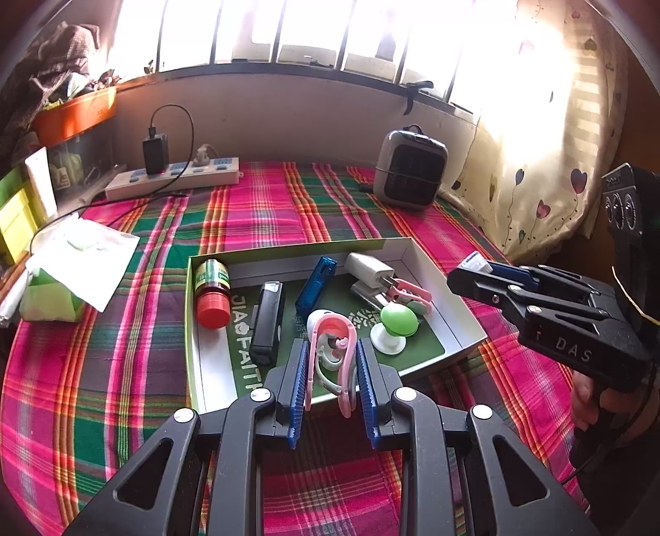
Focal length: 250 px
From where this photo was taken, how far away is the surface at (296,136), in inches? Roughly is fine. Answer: 20 inches
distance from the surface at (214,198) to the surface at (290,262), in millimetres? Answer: 200 millimetres
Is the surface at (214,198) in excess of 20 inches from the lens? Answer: no
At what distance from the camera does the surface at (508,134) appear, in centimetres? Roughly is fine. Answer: 44 centimetres
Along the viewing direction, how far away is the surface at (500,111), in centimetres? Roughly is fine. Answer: 42 centimetres
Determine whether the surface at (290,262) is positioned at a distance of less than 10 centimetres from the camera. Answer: no
